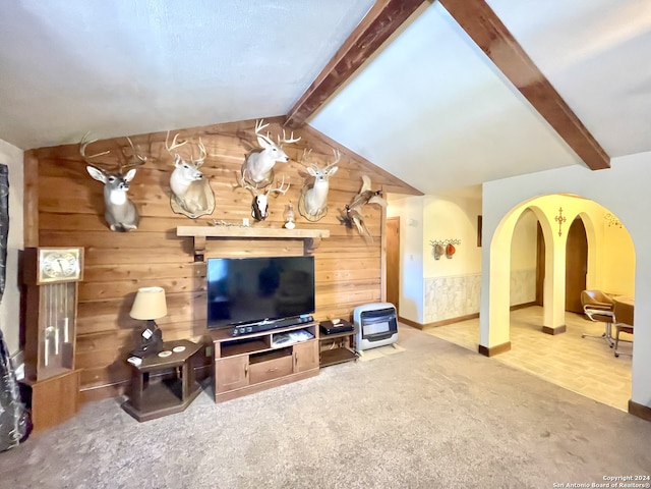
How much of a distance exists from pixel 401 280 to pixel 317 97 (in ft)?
11.9

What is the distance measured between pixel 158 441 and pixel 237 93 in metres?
2.83

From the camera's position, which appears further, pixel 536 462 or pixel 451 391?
pixel 451 391

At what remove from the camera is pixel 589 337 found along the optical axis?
437 centimetres

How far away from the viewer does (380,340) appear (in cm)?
374

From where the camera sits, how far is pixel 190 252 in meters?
2.99

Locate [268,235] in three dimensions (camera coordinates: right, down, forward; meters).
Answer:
(-0.63, -0.10, 3.11)

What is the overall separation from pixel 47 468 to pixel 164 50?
269 cm

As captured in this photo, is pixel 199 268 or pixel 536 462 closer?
pixel 536 462

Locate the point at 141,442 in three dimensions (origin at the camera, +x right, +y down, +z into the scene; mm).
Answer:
(-1335, 1439, 2057)

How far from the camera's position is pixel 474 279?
5402 mm

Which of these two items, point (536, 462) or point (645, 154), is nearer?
point (536, 462)

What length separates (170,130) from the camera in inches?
114

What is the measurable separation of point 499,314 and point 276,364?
9.74 ft

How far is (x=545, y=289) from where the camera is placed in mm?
4625

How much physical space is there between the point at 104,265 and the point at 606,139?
15.0ft

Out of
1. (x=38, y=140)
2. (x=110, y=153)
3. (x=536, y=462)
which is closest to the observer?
(x=536, y=462)

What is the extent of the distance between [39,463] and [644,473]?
12.8 ft

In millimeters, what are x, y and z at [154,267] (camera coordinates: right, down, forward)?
(-1726, 230, 2848)

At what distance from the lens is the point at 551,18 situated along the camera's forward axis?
162cm

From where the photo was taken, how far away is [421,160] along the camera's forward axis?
3676mm

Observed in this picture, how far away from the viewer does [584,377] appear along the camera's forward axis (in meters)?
3.09

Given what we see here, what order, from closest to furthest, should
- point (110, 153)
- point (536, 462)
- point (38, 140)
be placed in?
point (536, 462) → point (38, 140) → point (110, 153)
